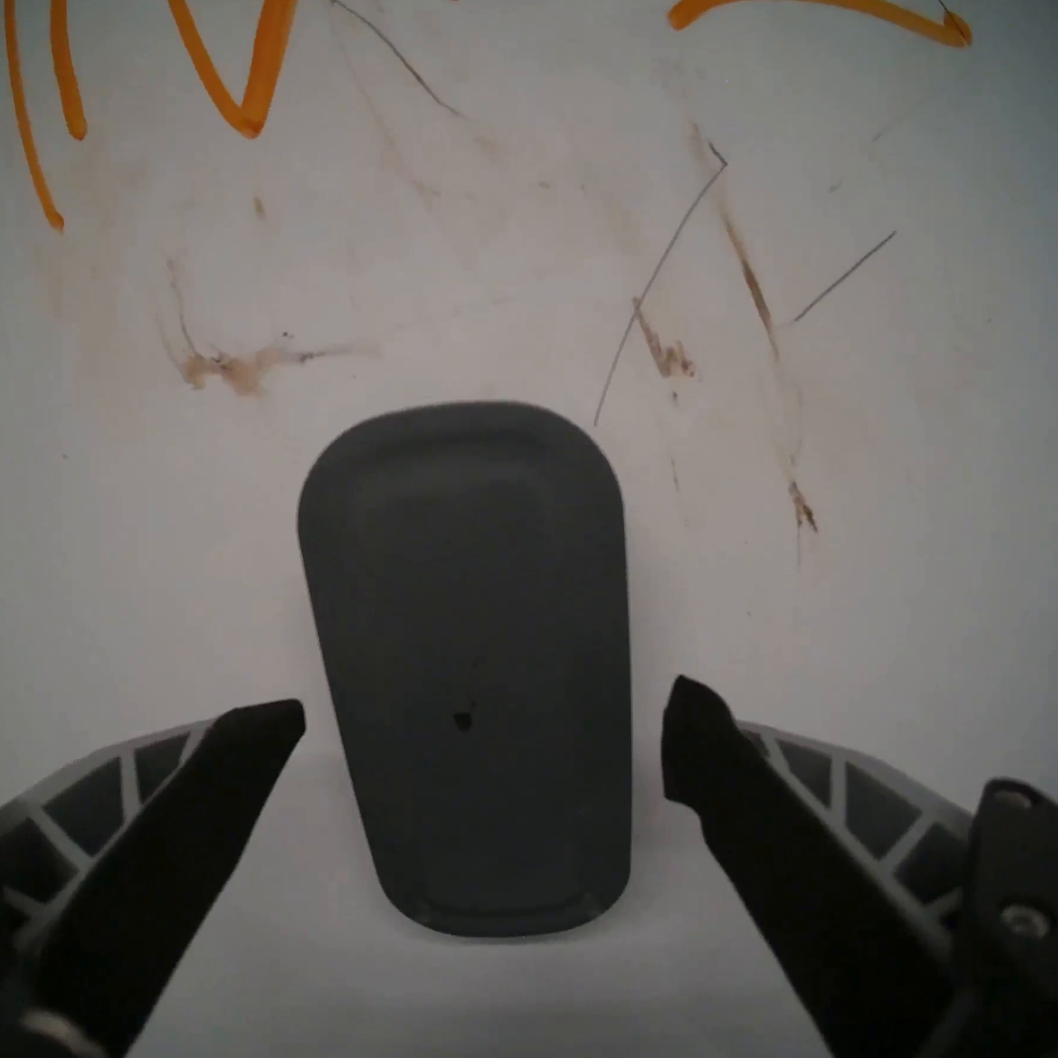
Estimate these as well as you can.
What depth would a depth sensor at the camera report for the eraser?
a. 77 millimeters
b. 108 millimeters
b
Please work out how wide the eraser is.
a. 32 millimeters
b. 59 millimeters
b
